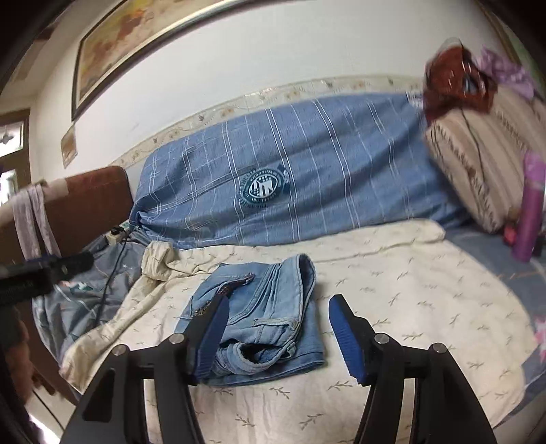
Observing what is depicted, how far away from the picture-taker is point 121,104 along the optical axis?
2.644ft

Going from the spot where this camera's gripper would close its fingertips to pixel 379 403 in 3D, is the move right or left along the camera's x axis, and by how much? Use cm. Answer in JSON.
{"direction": "right", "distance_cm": 3.0}

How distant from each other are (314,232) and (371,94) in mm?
512

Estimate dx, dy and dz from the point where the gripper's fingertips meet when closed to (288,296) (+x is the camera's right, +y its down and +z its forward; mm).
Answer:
(14, 38, 141)

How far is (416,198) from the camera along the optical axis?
0.474 metres

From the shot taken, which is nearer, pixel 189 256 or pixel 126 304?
pixel 126 304

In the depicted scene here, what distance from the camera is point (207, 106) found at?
0.800 m

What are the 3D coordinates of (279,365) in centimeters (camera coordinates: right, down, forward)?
(0.3, 14.1, 20.8)

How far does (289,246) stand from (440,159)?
1.545 ft

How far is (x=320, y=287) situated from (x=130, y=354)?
0.331m

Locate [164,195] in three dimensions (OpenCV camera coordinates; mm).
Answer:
(-400, -162, 656)

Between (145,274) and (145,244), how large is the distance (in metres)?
0.185

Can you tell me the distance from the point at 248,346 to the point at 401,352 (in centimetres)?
18.5

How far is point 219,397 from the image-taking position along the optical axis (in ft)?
0.653

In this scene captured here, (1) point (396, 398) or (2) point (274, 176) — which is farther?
(2) point (274, 176)

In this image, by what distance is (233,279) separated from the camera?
332 millimetres

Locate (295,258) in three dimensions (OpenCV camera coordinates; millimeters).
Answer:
(26, 26, 304)

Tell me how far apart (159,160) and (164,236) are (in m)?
0.306

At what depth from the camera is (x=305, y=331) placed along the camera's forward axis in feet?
0.747

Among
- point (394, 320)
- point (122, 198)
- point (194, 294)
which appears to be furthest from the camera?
point (122, 198)

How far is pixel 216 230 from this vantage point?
0.616 m

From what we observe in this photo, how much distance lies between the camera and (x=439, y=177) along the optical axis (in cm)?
45.4

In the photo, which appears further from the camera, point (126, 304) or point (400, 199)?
point (400, 199)

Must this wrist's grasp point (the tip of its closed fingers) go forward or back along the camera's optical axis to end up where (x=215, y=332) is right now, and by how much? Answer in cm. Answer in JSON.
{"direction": "back", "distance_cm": 4.1}

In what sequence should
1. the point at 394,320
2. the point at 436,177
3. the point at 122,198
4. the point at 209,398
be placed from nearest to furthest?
the point at 209,398, the point at 394,320, the point at 436,177, the point at 122,198

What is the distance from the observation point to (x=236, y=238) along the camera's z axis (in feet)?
1.957

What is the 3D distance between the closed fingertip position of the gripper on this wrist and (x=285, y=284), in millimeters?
164
